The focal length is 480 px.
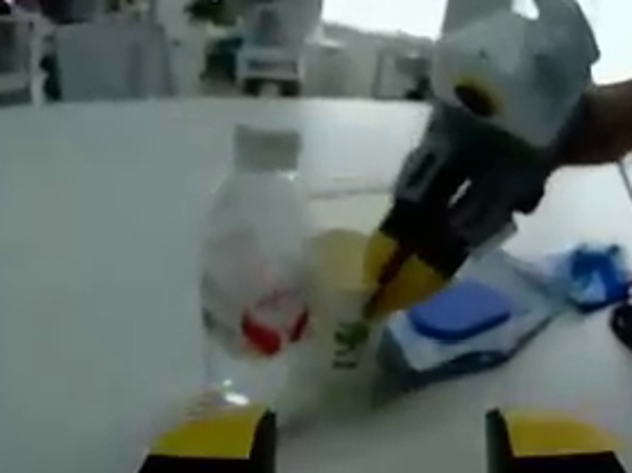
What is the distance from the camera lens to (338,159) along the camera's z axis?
77.5cm

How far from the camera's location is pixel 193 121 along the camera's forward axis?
35.40 inches

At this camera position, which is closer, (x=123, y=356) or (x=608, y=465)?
(x=608, y=465)

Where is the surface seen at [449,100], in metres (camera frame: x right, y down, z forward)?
(0.071, -0.073, 0.244)

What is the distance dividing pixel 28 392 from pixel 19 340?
0.056m

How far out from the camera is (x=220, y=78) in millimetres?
3362

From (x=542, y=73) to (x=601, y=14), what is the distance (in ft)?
8.772

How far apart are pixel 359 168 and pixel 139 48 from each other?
1.058 m

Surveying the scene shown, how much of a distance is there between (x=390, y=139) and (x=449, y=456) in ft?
2.484

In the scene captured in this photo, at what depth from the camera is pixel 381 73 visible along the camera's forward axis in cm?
318.8

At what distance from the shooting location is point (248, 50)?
9.889ft

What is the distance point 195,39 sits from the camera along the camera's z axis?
119.59 inches

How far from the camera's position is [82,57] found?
49.07 inches

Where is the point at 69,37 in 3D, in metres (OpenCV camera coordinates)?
(-0.740, -0.565, 1.190)

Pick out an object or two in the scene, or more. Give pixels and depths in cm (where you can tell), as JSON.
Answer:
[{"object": "pale yellow cup", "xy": [338, 277], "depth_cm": 27.7}, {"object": "clear plastic bottle", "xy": [254, 288]}, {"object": "smooth white counter", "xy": [5, 311], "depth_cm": 32.6}]

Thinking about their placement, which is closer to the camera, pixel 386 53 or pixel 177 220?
pixel 177 220

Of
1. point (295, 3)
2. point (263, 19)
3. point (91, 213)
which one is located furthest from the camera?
point (295, 3)

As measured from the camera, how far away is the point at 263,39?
3.028 m
